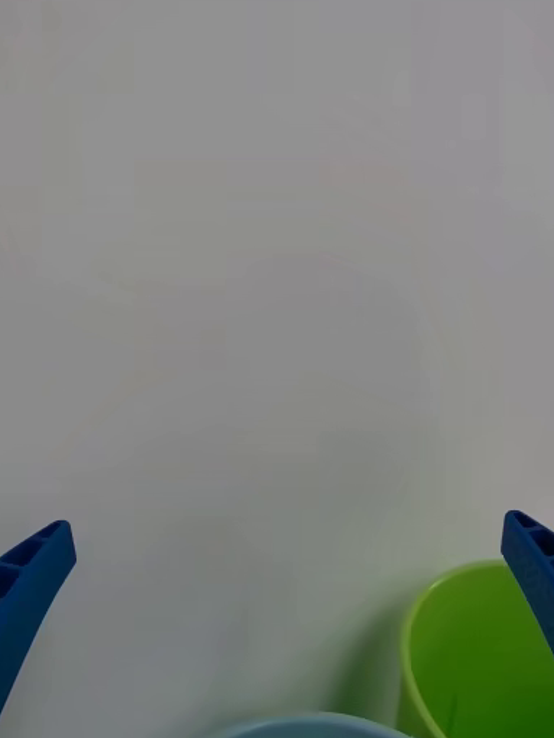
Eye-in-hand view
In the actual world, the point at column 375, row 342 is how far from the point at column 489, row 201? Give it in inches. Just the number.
3.9
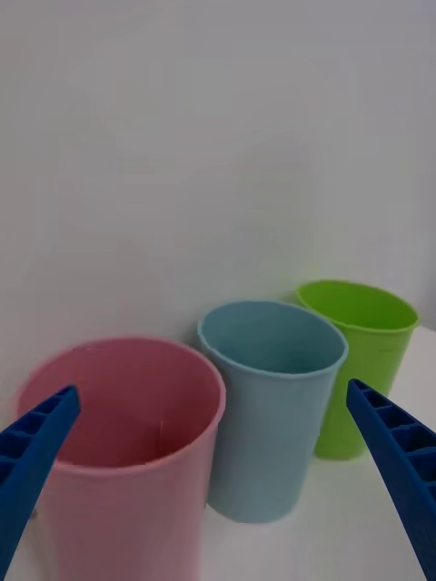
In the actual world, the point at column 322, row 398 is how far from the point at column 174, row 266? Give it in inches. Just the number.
8.4
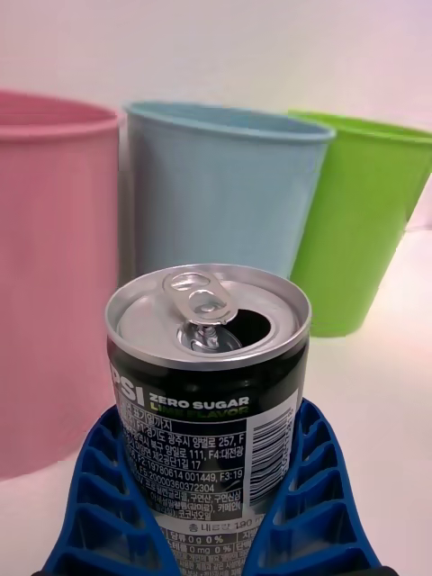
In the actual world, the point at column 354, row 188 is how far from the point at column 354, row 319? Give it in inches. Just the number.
6.4
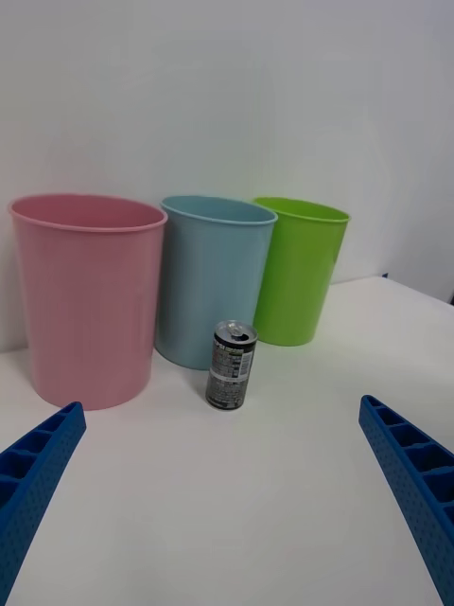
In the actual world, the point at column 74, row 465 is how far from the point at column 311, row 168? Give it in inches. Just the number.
24.8
